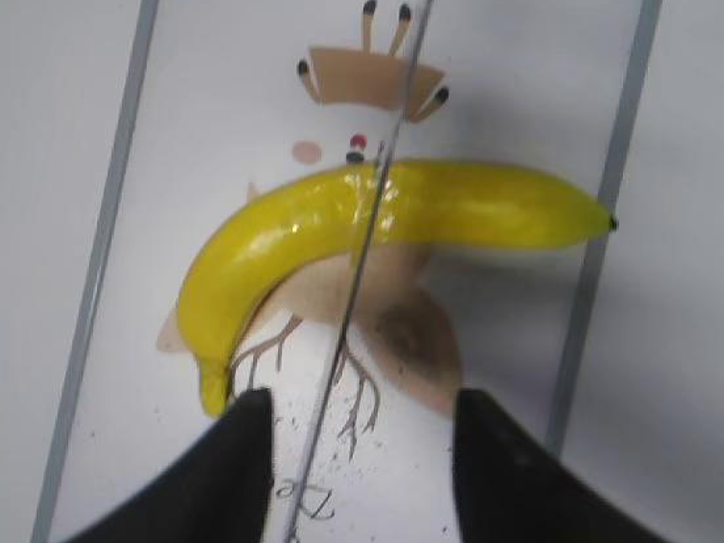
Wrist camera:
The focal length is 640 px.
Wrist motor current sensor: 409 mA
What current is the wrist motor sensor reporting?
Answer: The wrist motor current sensor reads 409 mA.
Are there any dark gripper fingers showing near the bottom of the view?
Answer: Yes, two dark, blurry fingers show at the bottom.
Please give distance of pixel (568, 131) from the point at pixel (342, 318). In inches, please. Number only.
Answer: 5.0
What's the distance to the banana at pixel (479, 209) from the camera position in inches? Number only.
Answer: 9.8
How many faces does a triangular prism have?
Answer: Five faces.
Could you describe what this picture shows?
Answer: A yellow banana lies on a pale surface printed with cartoon-like drawings, with a thin light strip running across the view and two dark gripper fingers at the bottom.
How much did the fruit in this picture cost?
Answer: Can't tell from the photo.
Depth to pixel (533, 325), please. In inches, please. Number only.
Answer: 11.1
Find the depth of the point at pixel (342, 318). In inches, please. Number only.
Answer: 11.3
